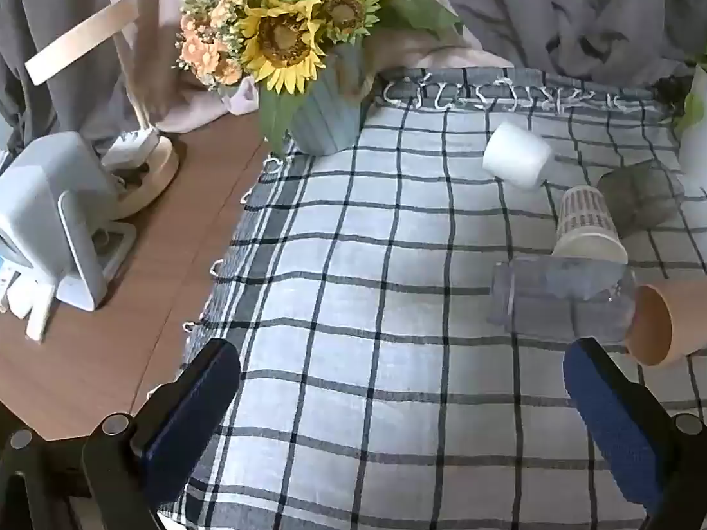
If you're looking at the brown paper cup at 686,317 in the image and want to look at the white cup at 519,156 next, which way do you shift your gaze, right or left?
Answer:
left
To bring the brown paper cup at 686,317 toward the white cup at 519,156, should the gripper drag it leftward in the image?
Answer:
yes
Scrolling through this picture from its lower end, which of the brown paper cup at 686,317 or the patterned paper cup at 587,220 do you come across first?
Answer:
the brown paper cup
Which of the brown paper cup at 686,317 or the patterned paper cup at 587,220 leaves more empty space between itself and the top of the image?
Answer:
the brown paper cup
